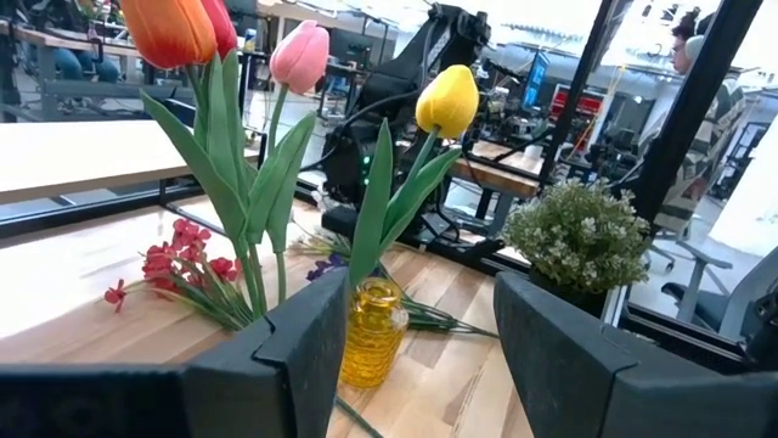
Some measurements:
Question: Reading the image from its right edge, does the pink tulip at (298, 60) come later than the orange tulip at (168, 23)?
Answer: No

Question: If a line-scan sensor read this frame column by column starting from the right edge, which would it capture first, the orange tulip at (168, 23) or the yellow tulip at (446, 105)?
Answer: The yellow tulip

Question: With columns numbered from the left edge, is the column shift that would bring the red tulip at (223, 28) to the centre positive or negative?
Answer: Positive

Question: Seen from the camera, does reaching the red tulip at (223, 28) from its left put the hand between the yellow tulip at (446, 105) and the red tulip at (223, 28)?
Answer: No

